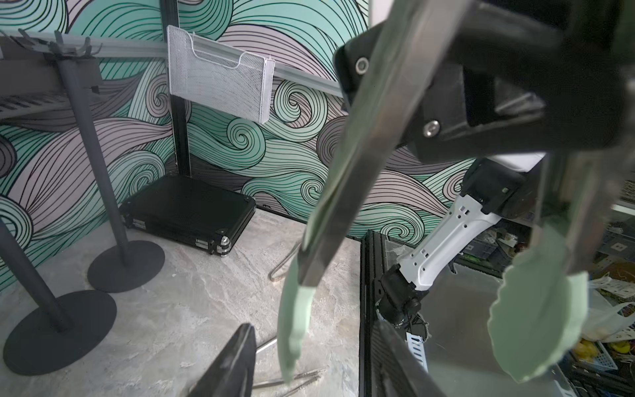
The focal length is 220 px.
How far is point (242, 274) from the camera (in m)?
0.56
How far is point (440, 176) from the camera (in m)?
0.69
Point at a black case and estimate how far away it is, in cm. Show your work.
Pixel: (184, 210)
Endpoints: (134, 194), (243, 229)
Size in pixels = √((243 − 134)² + (229 − 194)²) = 114 px
Real size ≈ 30.4 cm
Distance = focal length × real size ÷ size in pixels = 220 × 30.4 ÷ 114 = 58.7 cm
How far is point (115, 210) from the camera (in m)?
0.43
